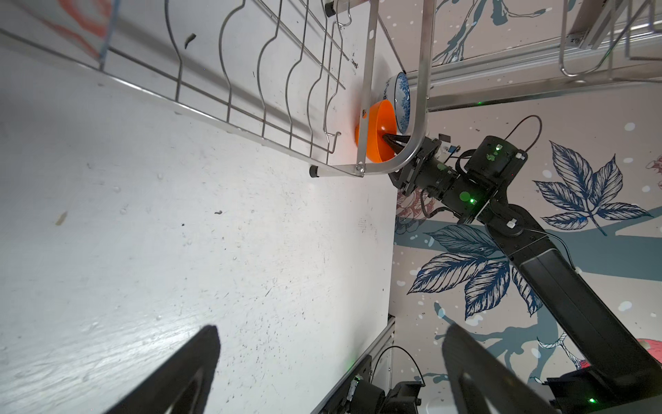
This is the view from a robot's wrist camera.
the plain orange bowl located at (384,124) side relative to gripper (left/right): Right
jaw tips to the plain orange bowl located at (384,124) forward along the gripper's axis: 41.0 cm
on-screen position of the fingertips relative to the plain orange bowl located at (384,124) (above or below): Below
